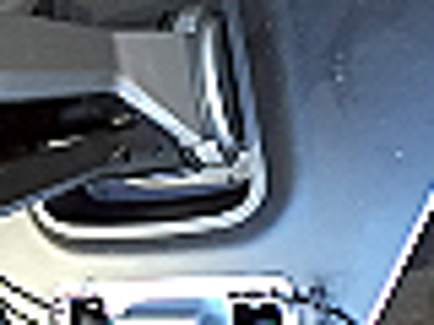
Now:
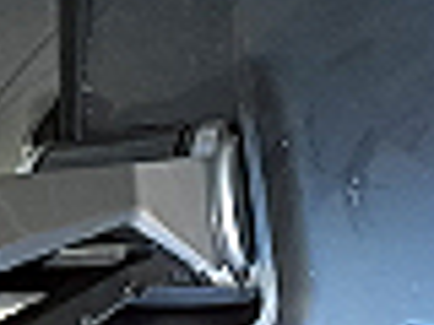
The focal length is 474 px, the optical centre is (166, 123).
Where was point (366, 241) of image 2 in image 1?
[350, 114]
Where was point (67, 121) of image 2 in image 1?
hidden
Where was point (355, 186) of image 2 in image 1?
[339, 62]
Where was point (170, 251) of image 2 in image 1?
[155, 121]
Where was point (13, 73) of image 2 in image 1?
out of view
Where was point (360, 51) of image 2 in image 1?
out of view
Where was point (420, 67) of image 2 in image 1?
out of view
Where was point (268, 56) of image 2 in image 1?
out of view
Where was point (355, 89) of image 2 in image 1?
out of view
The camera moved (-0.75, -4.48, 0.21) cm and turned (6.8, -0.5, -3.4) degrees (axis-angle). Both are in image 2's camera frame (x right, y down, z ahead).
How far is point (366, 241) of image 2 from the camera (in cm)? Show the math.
In image 1: (350, 114)
Lens distortion: small
With the camera's turn undone = (350, 114) rotated by (-6.8, 0.5, 3.4) degrees = (354, 182)
Shift in y = 182 − 241 = -59 px
Pixels from centre = 182 − 123 = 59 px
Depth = (focal length × move down − pixels from centre × move ahead) ÷ shift = (474 × (-4.48) − 59 × 0.21) ÷ (-59) = (-2123.52 − 12.39) ÷ (-59) = -2135.91 ÷ (-59) = 36.2 cm
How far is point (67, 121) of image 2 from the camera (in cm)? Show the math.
In image 1: hidden, so can't triangulate
Depth ≈ 48.7 cm
